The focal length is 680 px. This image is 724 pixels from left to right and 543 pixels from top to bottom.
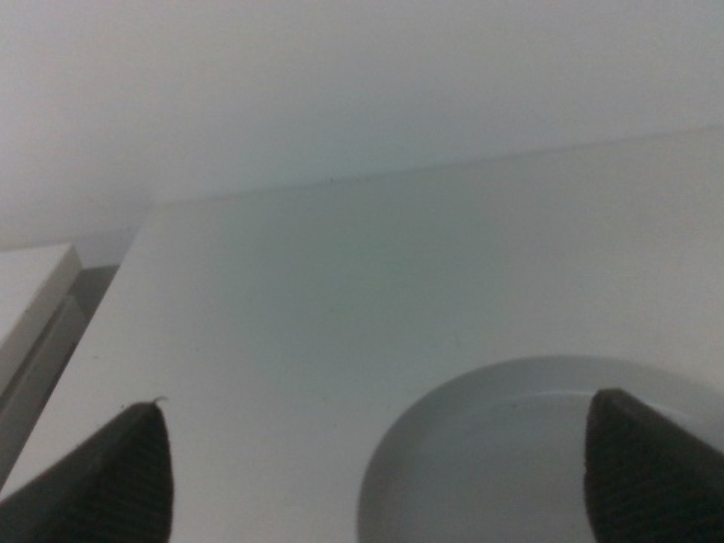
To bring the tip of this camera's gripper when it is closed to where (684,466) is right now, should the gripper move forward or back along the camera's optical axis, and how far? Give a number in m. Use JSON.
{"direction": "back", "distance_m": 0.030}

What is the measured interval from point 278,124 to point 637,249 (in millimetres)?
320

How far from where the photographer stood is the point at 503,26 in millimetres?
571

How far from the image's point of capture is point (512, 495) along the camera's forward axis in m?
0.311

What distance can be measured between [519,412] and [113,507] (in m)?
0.287

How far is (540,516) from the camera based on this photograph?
30.0cm

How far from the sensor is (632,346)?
0.386 metres

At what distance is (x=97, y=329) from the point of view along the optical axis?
48.5 centimetres

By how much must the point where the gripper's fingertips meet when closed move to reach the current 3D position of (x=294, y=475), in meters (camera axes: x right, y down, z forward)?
(-0.036, 0.070, 0.220)

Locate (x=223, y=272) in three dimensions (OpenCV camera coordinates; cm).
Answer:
(-10.7, 0.1, 52.8)

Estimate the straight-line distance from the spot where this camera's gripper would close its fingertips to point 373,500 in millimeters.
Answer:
209

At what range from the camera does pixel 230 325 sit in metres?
0.463

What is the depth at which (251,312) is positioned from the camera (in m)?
0.472

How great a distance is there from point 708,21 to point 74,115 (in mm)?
547

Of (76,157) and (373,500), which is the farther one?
(76,157)

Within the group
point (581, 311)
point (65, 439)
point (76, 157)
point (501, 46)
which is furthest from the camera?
point (76, 157)

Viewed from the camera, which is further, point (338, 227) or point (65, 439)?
point (338, 227)

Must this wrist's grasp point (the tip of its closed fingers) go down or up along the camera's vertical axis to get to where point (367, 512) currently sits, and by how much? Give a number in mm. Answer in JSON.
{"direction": "down", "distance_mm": 77}

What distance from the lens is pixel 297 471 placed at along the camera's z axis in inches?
13.44

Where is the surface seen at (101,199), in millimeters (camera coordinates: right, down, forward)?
(-247, -68, 649)

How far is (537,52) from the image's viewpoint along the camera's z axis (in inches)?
22.98

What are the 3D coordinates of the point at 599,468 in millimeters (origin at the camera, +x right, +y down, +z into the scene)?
(39, 32, 113)

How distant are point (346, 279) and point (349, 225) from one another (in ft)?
0.275

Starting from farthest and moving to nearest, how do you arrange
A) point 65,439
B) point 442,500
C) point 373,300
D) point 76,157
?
point 76,157 > point 373,300 > point 65,439 > point 442,500

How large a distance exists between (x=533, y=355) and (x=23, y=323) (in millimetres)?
370

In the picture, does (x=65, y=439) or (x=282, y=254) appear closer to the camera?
(x=65, y=439)

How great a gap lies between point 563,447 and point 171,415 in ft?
0.707
